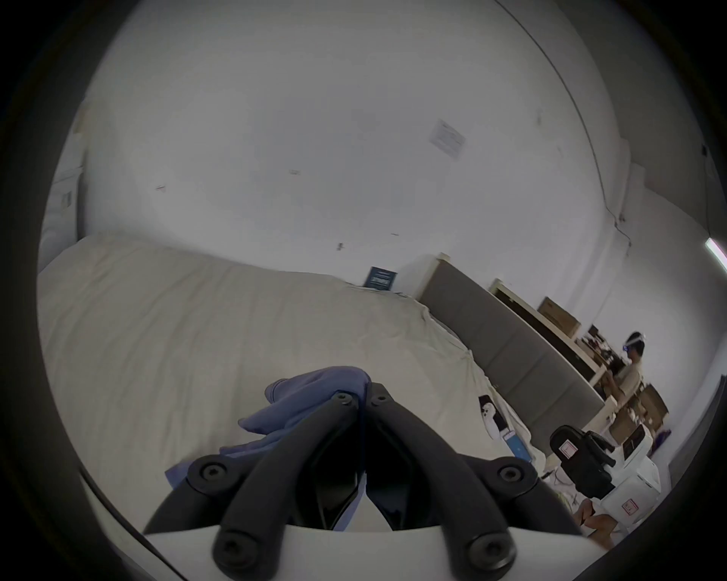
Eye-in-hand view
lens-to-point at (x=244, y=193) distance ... 0.808 meters
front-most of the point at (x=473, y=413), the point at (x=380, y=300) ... the point at (x=473, y=413)
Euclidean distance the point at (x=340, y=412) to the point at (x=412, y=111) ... 1.233 meters
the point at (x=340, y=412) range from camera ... 0.078 meters
